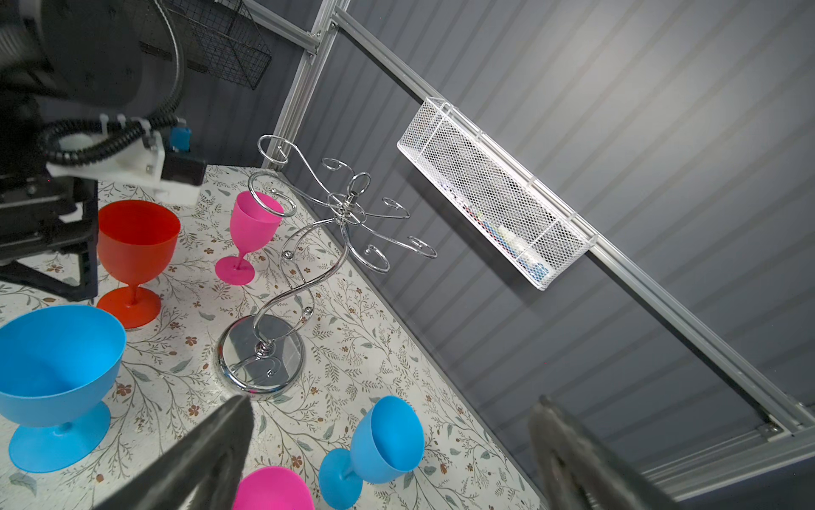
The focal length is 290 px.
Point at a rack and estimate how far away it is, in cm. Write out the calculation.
Position in the image: (539, 239)
Endpoints: (416, 113), (568, 265)
Size in pixels = √((568 - 416)² + (265 - 113)²) = 215 px
Actual size ≈ 38.0 cm
Depth = focal length × actual size / size in pixels = 290 × 38.0 / 215 = 51.3 cm
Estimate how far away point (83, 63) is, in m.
0.15
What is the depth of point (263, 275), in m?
0.63
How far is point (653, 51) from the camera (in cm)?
45.9
